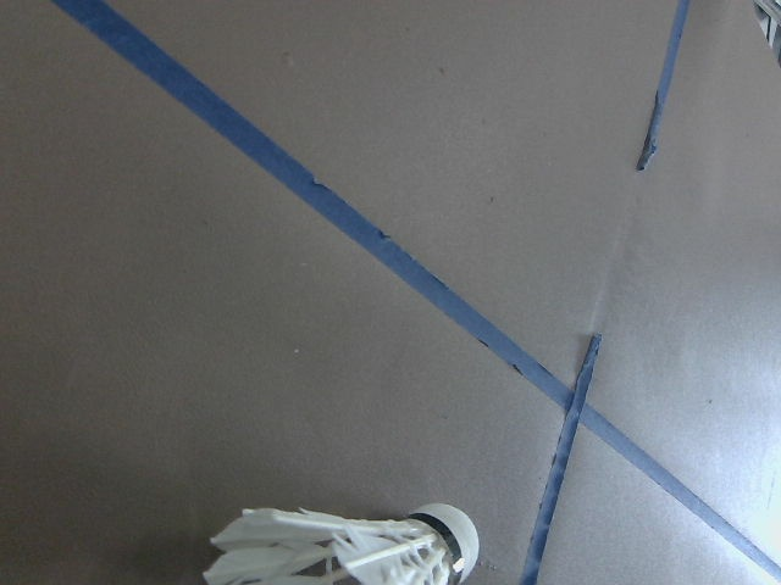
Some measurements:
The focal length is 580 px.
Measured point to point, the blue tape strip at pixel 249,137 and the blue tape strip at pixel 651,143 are 26.6 cm apart.
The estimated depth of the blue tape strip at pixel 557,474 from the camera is 26.8 cm.
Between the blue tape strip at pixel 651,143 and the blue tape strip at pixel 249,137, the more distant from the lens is the blue tape strip at pixel 651,143.
